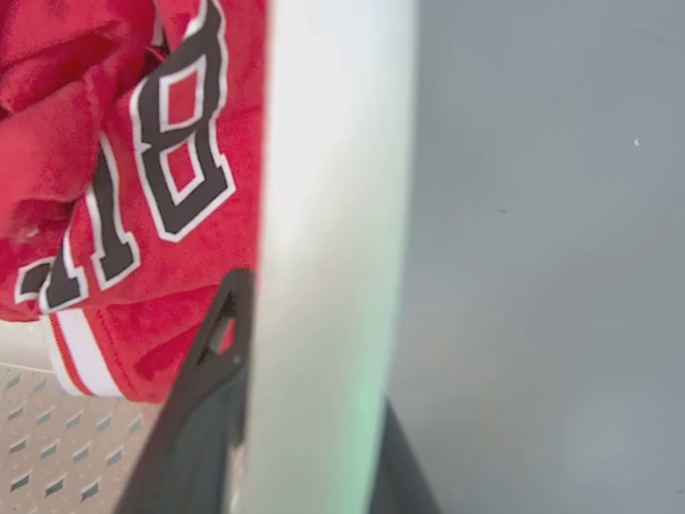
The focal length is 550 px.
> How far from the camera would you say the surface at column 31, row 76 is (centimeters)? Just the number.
12
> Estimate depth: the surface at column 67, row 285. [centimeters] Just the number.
14
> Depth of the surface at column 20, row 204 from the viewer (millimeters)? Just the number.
128
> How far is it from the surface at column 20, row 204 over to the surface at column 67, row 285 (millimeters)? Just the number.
27
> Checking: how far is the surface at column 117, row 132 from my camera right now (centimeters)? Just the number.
13
